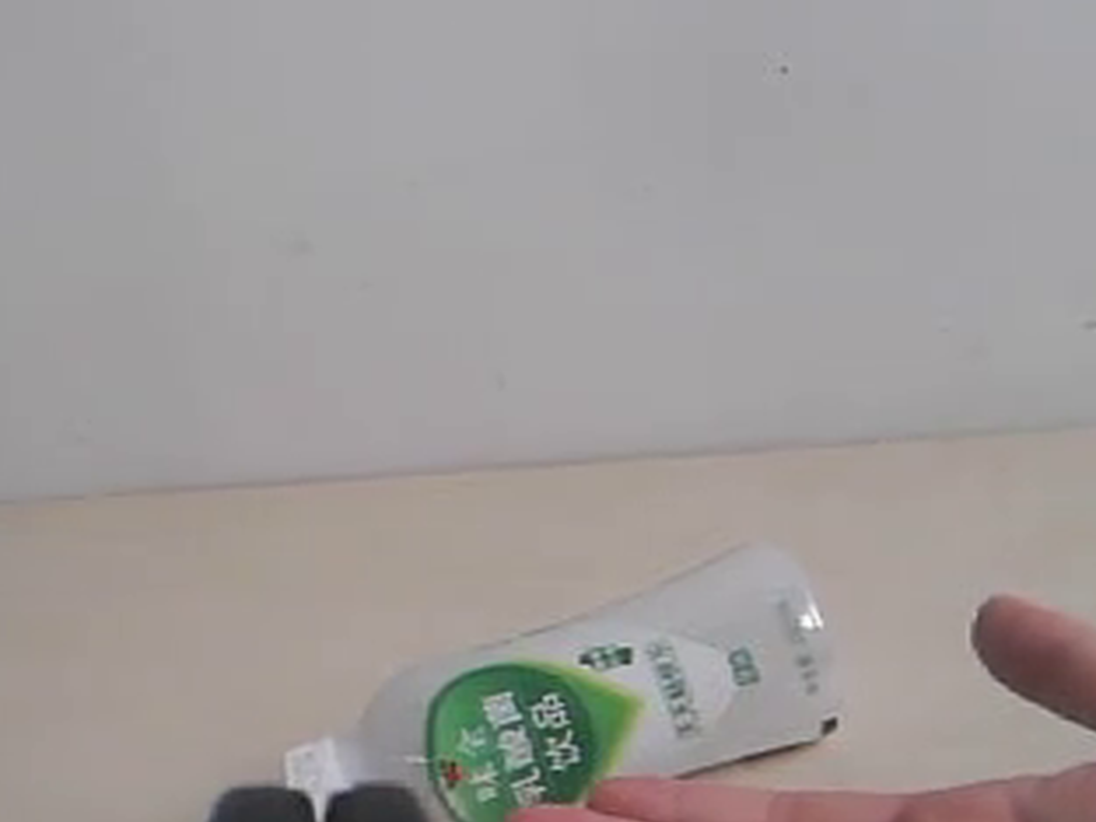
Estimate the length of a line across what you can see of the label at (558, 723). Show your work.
Real span ≈ 6.8 cm
Opposite edges: (427, 771), (634, 696)
Span in pixels = √((634 − 427)² + (771 − 696)²) = 220 px
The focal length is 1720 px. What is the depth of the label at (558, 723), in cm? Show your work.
Depth = focal length × real span ÷ span in pixels = 1720 × 6.8 ÷ 220 = 53.2 cm
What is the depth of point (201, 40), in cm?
76.1
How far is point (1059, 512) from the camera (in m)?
0.644
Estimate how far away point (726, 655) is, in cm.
52.8
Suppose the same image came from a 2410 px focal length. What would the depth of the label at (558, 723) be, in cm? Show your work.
Depth = focal length × real span ÷ span in pixels = 2410 × 6.8 ÷ 220 = 74.5 cm
